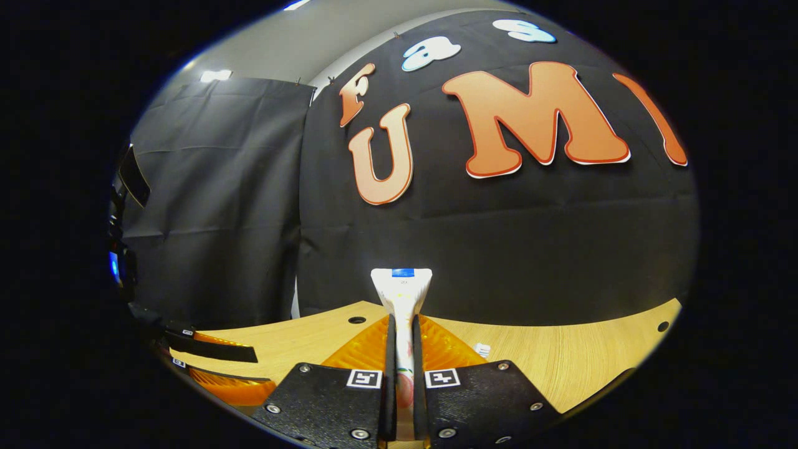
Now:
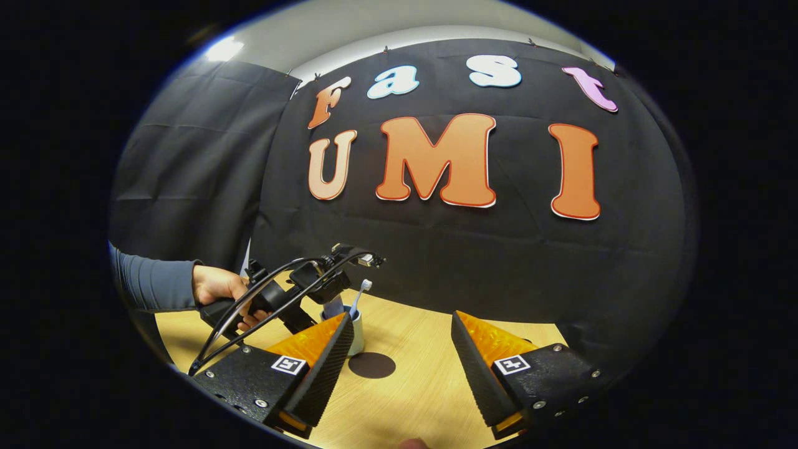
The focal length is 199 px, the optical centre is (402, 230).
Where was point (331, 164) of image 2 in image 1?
[385, 155]
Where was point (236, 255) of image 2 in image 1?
[281, 296]
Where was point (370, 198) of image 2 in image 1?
[457, 183]
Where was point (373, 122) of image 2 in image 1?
[425, 90]
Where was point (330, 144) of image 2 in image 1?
[375, 132]
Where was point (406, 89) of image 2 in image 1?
[449, 53]
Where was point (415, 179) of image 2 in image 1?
[523, 139]
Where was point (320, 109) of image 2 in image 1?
[349, 102]
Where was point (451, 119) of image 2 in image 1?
[528, 68]
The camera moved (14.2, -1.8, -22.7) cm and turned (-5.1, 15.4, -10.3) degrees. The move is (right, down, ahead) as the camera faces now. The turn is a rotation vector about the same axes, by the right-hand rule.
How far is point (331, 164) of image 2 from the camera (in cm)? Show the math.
Match in image 1: (385, 155)
Lens distortion: too large to triangulate
Depth ≈ 71.1 cm
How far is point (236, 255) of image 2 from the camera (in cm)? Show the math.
Match in image 1: (281, 296)
Lens distortion: too large to triangulate
Depth ≈ 79.3 cm
